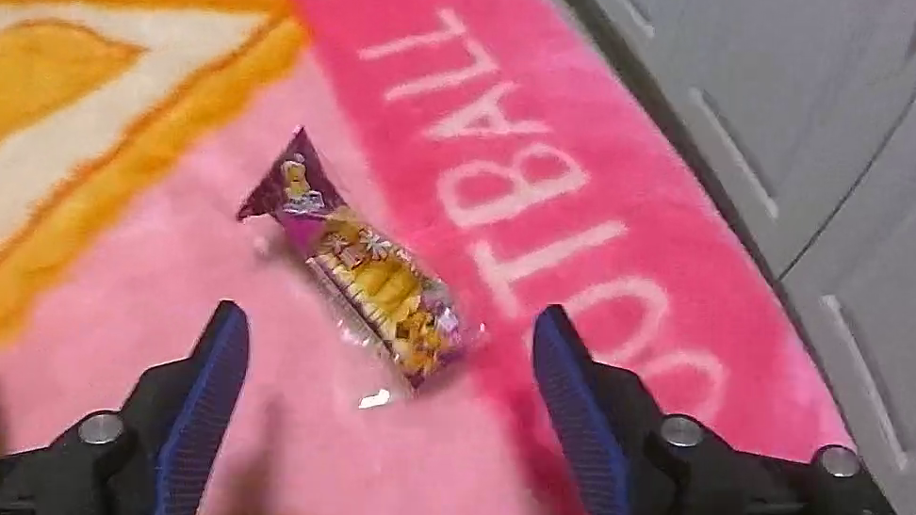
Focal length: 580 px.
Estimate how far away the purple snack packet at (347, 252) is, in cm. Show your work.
True size ≈ 7.2 cm
Edge pixels: (268, 171), (450, 358)
Apparent size = √((450 − 268)² + (358 − 171)²) = 261 px
Depth = focal length × true size ÷ apparent size = 580 × 7.2 ÷ 261 = 16.0 cm
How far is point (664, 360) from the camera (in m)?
0.149
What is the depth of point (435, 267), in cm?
17.3
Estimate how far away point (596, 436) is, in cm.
8.0
